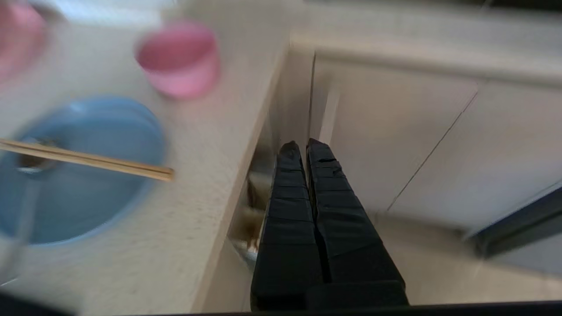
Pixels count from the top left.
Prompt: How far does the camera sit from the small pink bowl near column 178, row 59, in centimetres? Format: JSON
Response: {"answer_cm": 45.4}

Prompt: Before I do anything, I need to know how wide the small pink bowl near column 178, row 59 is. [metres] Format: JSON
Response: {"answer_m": 0.107}

